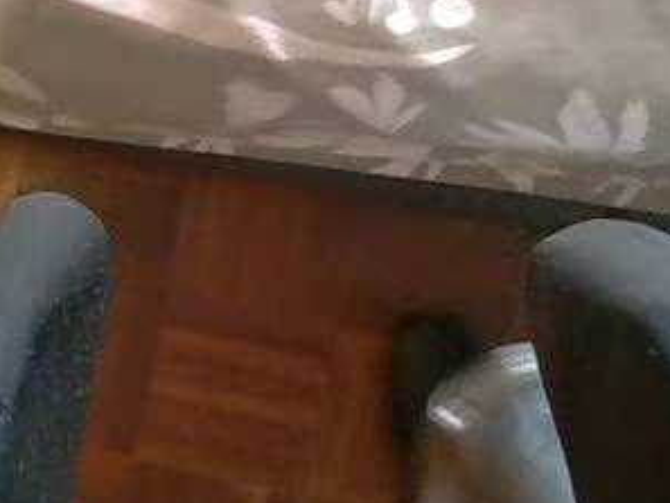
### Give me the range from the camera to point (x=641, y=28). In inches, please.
10.5 in.

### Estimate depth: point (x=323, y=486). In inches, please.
27.7 in.

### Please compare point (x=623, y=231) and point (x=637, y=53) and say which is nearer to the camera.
Point (x=623, y=231).

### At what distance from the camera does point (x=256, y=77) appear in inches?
11.3 in.

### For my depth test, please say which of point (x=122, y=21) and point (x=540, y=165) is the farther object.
Point (x=540, y=165).

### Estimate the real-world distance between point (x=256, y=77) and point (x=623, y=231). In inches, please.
8.1 in.

